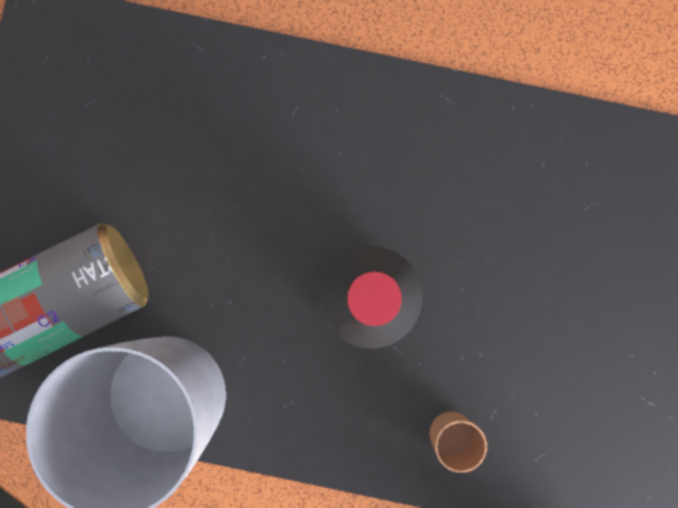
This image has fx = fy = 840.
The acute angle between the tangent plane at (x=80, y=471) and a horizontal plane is 89 deg.
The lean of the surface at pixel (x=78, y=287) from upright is 81 deg.
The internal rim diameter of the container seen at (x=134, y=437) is 9 cm.
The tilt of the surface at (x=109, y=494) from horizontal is 89 deg.
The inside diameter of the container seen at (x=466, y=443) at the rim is 3 cm.
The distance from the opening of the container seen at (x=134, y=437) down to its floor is 15 cm.
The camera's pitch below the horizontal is 88 deg.
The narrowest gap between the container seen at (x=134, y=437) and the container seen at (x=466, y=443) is 15 cm.
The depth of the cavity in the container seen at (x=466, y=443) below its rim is 4 cm.
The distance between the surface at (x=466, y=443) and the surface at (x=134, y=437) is 25 cm.
